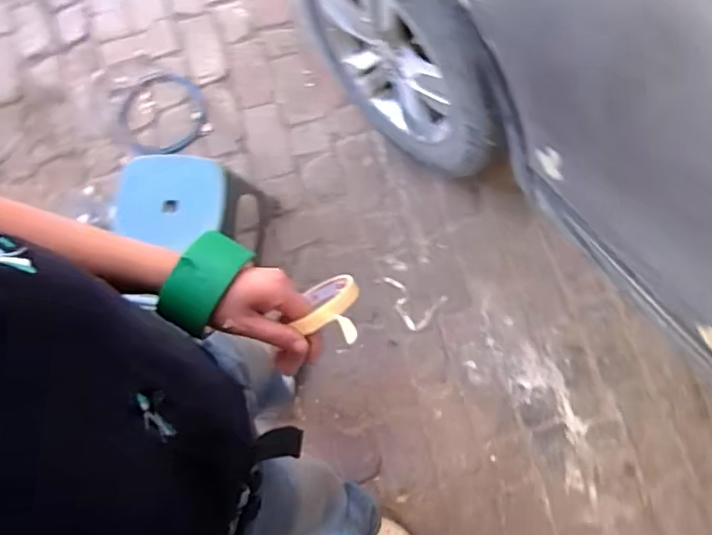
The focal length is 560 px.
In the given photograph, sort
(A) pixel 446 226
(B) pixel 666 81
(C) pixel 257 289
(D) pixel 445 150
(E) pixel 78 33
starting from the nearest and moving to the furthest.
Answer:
(C) pixel 257 289
(B) pixel 666 81
(D) pixel 445 150
(A) pixel 446 226
(E) pixel 78 33

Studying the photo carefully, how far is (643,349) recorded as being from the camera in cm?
134.0

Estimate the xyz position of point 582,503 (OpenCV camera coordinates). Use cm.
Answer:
(54.0, 56.1, 129.3)

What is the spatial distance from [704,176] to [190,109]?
4.351 ft

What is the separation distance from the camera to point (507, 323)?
56.07 inches

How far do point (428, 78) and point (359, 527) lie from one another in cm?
97.7

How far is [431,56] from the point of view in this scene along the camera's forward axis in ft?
3.57

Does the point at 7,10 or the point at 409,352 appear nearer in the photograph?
the point at 409,352

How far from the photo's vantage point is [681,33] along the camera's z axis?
594 millimetres

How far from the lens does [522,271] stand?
1441mm

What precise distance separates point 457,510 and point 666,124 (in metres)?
1.00

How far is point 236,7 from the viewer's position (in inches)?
65.19

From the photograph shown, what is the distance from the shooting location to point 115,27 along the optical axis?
168.4cm

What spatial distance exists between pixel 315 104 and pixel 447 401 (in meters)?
0.89

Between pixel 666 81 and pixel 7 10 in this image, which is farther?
pixel 7 10

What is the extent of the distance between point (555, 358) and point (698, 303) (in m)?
0.58

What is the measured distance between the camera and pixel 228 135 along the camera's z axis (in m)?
1.59

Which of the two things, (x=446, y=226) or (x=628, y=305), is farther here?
(x=446, y=226)

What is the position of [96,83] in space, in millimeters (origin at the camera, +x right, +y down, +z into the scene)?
(-718, -512, 1622)

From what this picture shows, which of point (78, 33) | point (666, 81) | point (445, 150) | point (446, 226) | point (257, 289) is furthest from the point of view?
point (78, 33)

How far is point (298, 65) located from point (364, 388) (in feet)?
3.02

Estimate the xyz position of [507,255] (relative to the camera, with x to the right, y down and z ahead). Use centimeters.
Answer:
(40.2, -3.0, 145.9)

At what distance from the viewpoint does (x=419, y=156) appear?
1441mm
